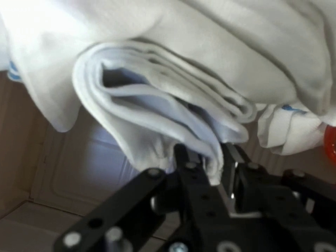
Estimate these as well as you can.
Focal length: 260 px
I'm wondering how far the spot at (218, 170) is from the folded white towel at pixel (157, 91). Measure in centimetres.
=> 5.8 cm
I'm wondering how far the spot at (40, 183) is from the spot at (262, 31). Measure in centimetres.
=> 33.5 cm
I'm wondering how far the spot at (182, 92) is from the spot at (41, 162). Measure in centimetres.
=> 28.3 cm
